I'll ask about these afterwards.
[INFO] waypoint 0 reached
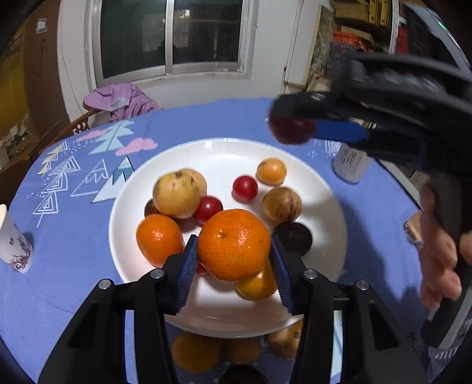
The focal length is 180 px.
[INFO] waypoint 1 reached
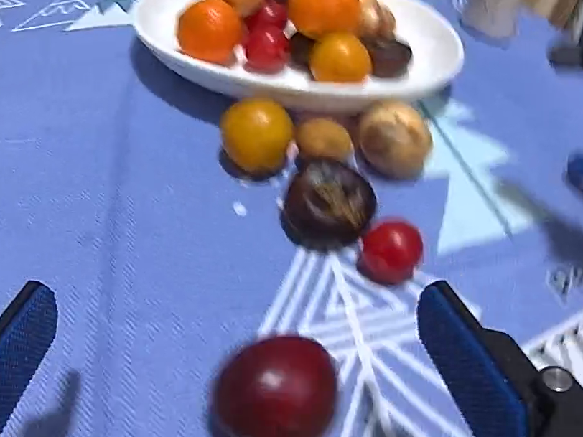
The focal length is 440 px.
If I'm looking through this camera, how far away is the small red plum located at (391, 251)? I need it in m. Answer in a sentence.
I'd estimate 0.172 m.
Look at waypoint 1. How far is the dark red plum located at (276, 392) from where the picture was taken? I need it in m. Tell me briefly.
About 0.111 m from the camera.
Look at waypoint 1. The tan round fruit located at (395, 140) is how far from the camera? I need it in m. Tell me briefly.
0.219 m.
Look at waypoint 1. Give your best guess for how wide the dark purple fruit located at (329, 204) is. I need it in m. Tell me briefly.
0.043 m
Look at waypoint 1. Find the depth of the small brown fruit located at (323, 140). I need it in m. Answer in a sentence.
Its depth is about 0.225 m.
